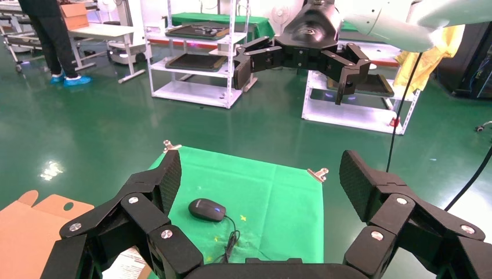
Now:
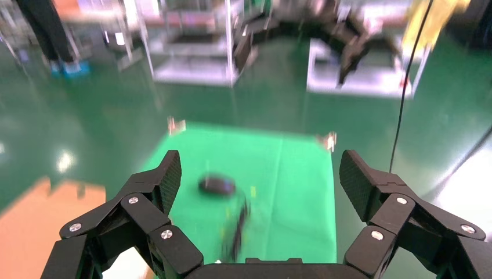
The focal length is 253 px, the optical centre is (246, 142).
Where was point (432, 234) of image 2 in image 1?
on the gripper
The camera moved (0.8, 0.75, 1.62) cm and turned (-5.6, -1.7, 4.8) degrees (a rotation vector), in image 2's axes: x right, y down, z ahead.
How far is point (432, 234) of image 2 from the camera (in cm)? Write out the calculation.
In image 1: it moves with the camera, so can't triangulate
Depth by eye ≈ 9.5 cm
